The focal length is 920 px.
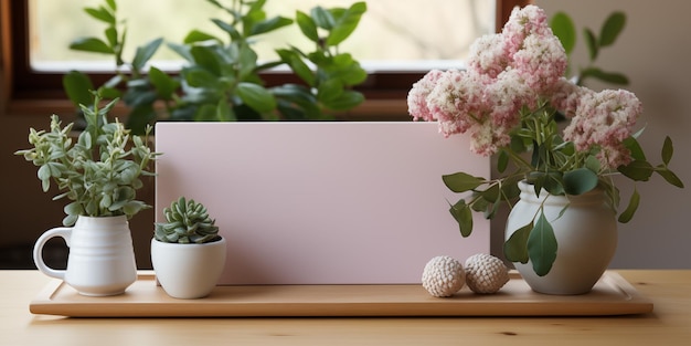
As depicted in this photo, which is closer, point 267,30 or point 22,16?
point 267,30

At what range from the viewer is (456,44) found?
9.89 feet

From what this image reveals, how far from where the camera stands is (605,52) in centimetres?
257

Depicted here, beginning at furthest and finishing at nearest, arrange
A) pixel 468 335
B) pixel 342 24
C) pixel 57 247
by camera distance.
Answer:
pixel 57 247 → pixel 342 24 → pixel 468 335

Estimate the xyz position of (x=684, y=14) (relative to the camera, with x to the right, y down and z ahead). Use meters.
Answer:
(0.93, -0.43, 2.53)

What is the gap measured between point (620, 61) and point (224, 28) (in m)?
1.11

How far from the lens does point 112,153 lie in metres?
1.12

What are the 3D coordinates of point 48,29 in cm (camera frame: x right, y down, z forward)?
(-97, -47, 300)

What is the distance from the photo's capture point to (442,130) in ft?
3.83

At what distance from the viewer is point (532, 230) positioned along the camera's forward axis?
3.60 ft

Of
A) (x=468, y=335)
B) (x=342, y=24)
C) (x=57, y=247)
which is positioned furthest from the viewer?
(x=57, y=247)

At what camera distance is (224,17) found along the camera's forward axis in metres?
3.10

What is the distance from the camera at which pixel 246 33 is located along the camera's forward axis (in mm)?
2373

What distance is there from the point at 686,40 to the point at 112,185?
1.92 metres

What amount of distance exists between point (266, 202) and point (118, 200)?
0.19 m

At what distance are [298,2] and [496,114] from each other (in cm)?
197

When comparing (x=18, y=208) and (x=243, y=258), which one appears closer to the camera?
(x=243, y=258)

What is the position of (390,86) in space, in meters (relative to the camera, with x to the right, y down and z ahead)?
(0.14, -0.28, 2.98)

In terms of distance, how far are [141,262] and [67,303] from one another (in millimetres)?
1275

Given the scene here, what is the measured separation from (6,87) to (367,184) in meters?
1.95

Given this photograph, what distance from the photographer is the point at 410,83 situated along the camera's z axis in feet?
9.75

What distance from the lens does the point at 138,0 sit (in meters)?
2.98
